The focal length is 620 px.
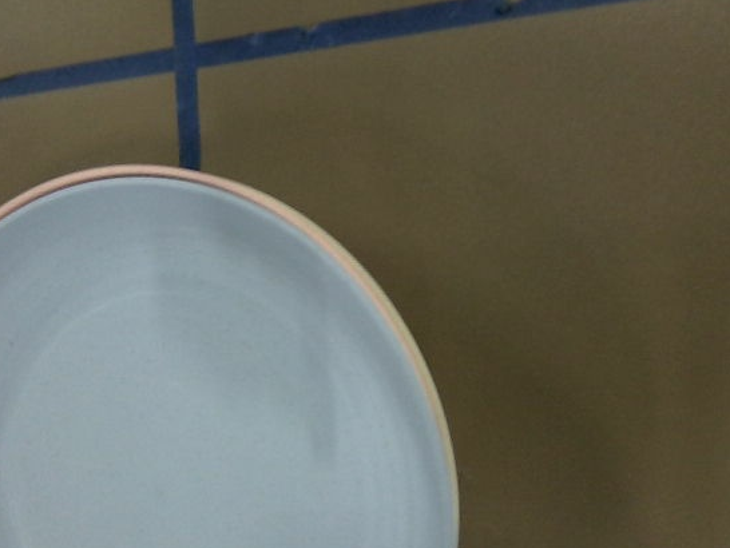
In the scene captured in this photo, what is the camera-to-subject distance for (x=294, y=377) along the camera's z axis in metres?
0.220

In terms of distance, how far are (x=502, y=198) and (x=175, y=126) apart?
136 mm

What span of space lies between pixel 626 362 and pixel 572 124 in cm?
8.3

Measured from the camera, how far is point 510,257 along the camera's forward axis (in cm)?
22.0

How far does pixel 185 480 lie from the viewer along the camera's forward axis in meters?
0.232

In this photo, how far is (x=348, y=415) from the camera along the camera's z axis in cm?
21.5

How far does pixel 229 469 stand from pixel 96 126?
0.512 ft

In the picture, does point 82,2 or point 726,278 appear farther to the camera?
point 82,2

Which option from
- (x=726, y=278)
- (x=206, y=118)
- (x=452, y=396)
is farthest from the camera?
(x=206, y=118)

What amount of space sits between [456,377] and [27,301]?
0.532ft

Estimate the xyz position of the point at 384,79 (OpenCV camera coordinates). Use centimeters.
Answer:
(0.7, -7.2, 22.9)

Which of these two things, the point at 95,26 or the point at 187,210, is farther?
the point at 95,26

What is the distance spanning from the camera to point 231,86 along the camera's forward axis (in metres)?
0.246

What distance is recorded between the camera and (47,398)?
0.787 feet

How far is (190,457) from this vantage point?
23.1 cm

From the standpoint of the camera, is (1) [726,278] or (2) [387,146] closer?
(1) [726,278]

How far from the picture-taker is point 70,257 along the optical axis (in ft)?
0.732

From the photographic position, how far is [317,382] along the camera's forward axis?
0.217 meters

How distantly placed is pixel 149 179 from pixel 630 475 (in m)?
0.191

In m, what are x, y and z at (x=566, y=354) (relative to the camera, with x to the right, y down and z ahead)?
(0.070, 0.028, 0.216)

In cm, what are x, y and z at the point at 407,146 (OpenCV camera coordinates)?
(1.6, -4.7, 22.8)

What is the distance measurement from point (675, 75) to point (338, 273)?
12.7cm

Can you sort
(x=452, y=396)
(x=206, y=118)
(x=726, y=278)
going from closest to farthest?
(x=726, y=278) < (x=452, y=396) < (x=206, y=118)
